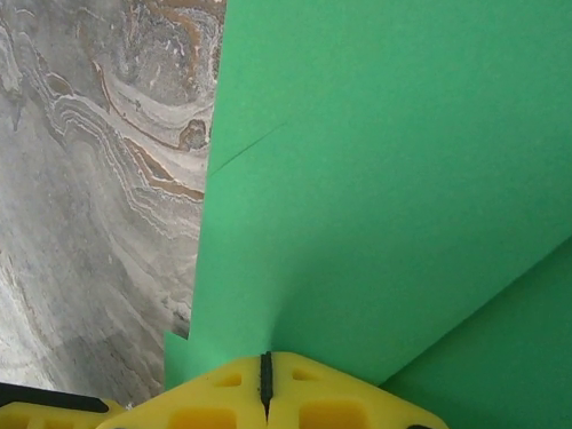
dist the surface at [147, 362] to the surface at [410, 31]? (Unit: centimeters) A rough figure will do. Answer in JSON. Answer: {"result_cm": 11}
If I'm looking through this camera, how far away is the surface at [388, 32]? (Unit: centimeters) A rough figure will do. Answer in JSON. Answer: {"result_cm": 7}
Roughly how far is the surface at [454, 389] from the surface at [192, 87] in the actual scene? (Unit: centimeters) A rough figure will do. Answer in JSON. Answer: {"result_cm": 8}
how about the surface at [147, 362], is it farther than 29 cm from the camera
Answer in JSON. Answer: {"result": false}
I'm trying to tell which is farther from the camera, the surface at [454, 389] or the surface at [88, 310]. Answer in JSON. Answer: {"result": "surface at [88, 310]"}
